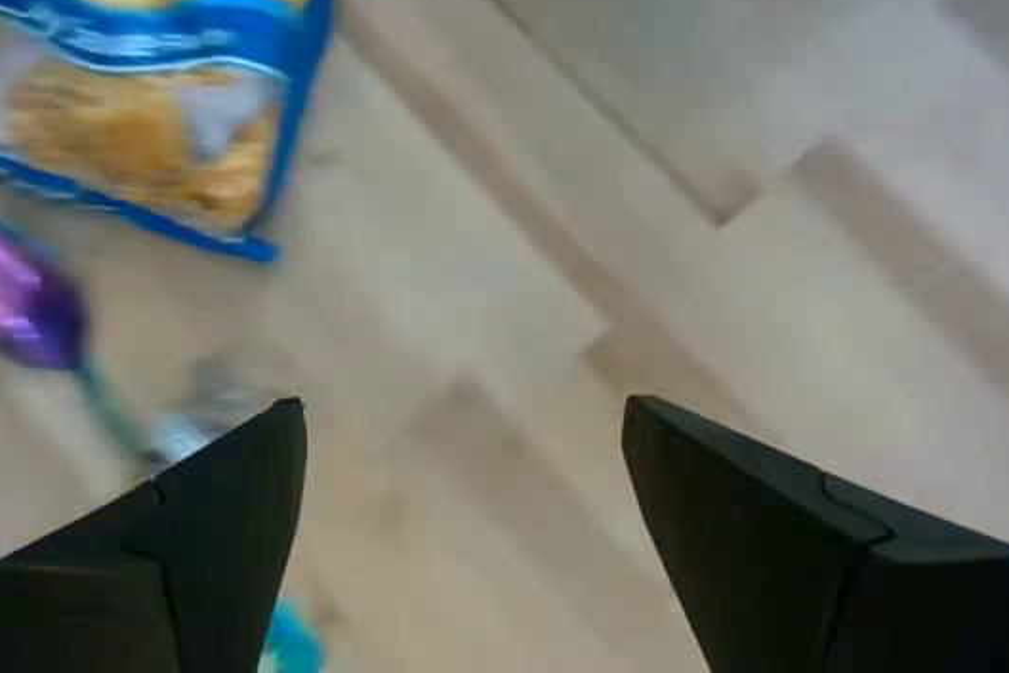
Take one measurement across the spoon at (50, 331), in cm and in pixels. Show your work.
Actual size ≈ 3.1 cm
Opposite edges: (18, 362), (83, 301)
Apparent size = √((83 - 18)² + (362 - 301)²) = 89 px
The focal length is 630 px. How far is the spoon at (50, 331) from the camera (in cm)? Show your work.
Depth = focal length × actual size / apparent size = 630 × 3.1 / 89 = 21.9 cm
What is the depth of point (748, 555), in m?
0.075
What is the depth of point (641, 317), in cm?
19.5
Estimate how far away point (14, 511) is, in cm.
23.4
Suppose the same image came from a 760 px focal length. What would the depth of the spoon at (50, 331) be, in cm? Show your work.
Depth = focal length × actual size / apparent size = 760 × 3.1 / 89 = 26.5 cm
